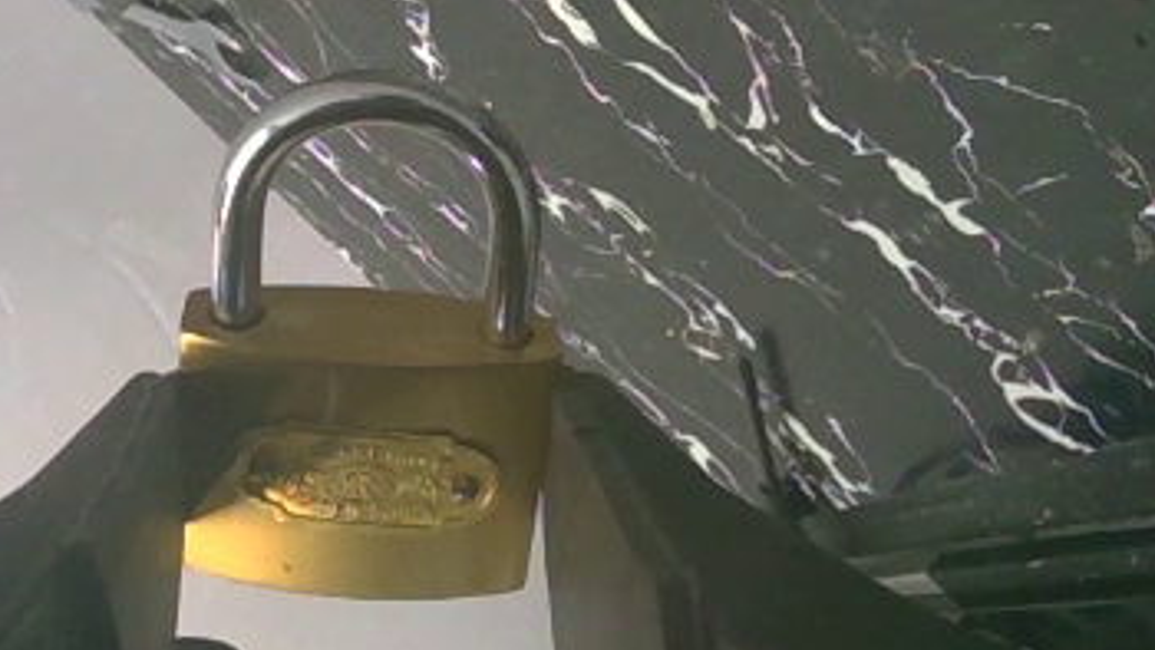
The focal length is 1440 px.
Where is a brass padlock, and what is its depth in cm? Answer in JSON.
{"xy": [367, 503], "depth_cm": 14.3}
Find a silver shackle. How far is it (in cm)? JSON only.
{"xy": [348, 100], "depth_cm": 12.6}
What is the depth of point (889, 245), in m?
0.39
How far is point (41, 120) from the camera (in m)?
0.80
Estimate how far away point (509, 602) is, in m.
0.77
